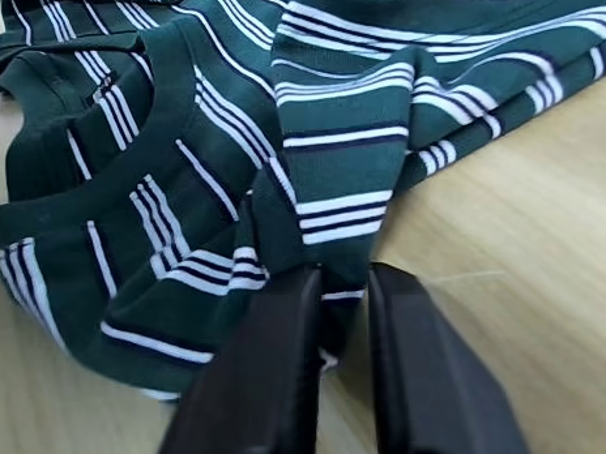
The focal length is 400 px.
[request] How far do you reckon the surface at x=171, y=302 is from the surface at x=82, y=28?
[reply] 19.2 cm.
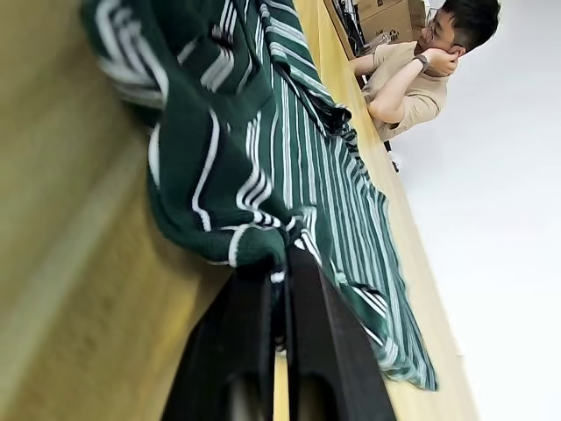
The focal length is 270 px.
[request] How far do you reckon the surface at x=131, y=303 is from the surface at x=259, y=109?
[reply] 13.4 cm.
